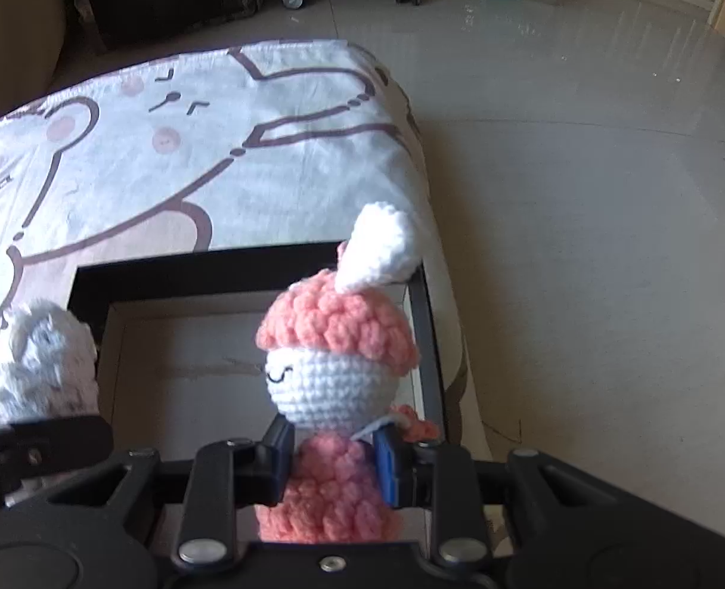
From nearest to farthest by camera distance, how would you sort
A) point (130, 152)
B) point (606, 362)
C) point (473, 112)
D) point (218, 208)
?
1. point (218, 208)
2. point (130, 152)
3. point (606, 362)
4. point (473, 112)

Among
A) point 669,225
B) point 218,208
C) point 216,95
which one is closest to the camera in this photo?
point 218,208

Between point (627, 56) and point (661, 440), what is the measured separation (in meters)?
0.882

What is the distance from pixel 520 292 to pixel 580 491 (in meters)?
0.452

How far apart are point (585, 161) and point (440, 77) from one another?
29.1 centimetres

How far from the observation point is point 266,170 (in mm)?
354

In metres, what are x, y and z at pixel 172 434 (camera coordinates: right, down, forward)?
(-0.115, 0.084, 0.243)

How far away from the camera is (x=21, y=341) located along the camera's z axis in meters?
0.123

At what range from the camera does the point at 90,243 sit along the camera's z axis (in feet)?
1.051

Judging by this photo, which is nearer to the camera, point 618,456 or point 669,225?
point 618,456

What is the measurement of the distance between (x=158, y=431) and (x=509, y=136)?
0.622m

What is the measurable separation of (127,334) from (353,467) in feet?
0.727

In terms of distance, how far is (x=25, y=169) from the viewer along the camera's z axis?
38.3 centimetres

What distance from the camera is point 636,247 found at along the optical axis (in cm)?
53.2

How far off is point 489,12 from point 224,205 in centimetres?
90.6

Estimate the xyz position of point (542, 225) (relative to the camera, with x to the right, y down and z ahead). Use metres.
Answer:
(0.237, -0.092, 0.547)

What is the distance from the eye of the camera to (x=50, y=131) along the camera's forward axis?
41.3cm

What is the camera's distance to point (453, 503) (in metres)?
0.068

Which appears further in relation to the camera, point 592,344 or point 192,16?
point 192,16

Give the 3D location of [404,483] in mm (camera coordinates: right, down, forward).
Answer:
(10, 42, 93)

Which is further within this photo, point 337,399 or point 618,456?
point 618,456

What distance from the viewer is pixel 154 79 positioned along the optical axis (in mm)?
436

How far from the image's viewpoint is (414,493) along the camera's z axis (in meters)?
0.092
